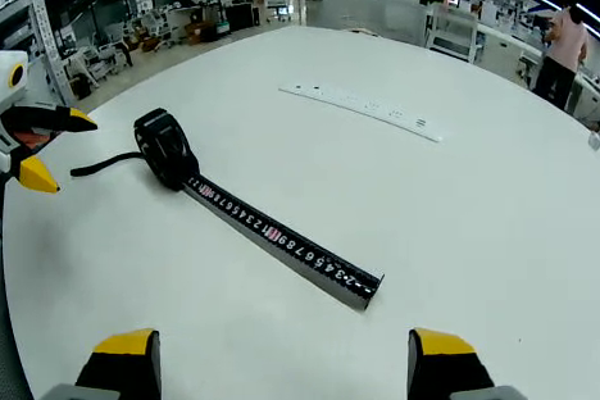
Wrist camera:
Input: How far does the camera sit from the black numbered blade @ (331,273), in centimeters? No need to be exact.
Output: approximately 20 centimeters
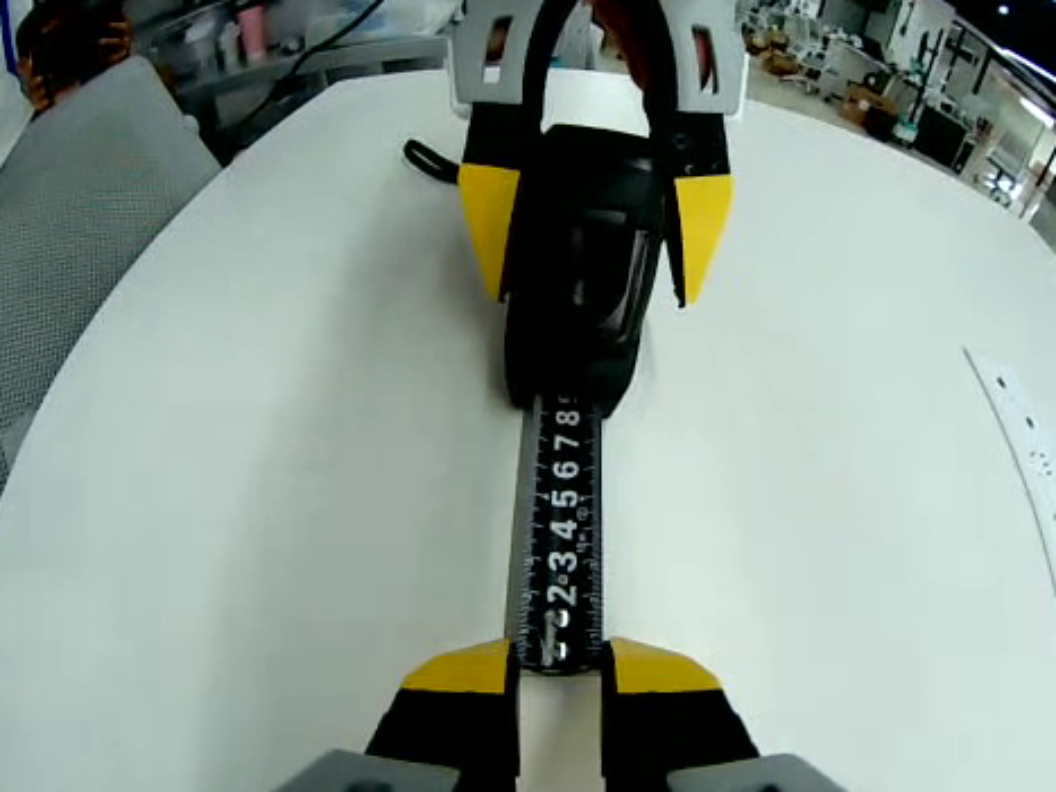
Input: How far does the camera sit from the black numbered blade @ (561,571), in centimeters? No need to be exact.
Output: approximately 13 centimeters
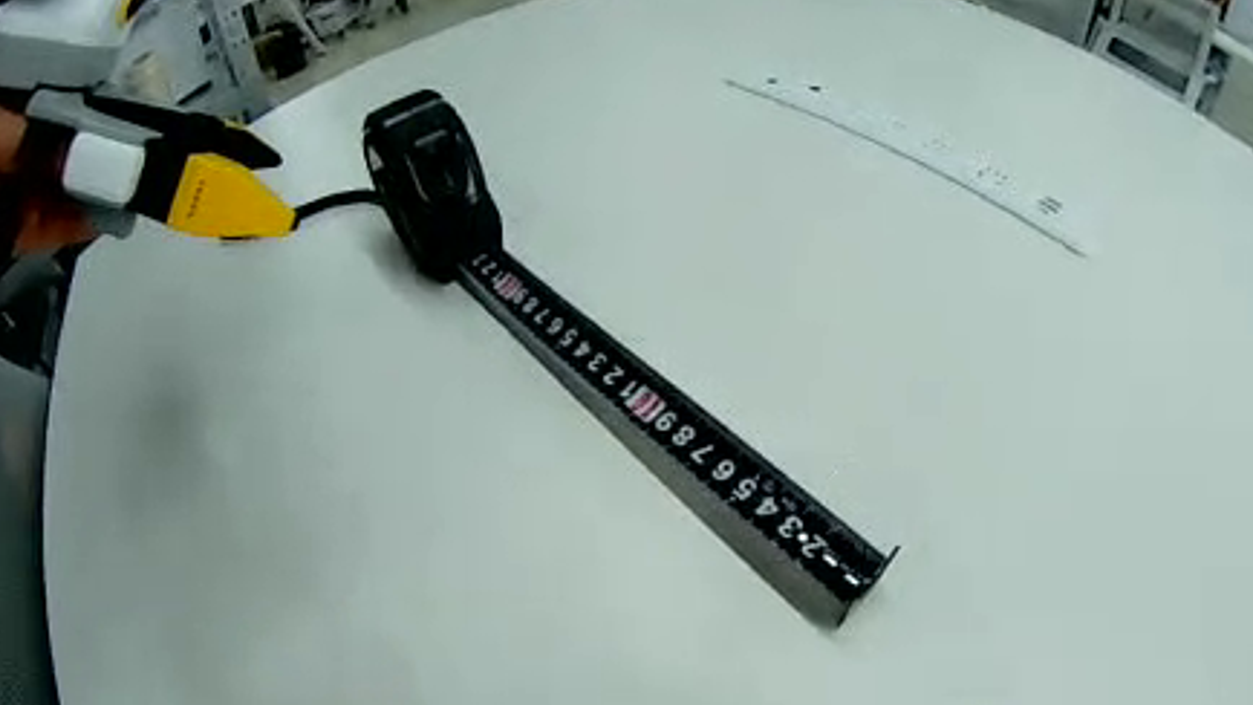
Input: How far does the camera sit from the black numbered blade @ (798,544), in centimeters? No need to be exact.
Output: approximately 19 centimeters
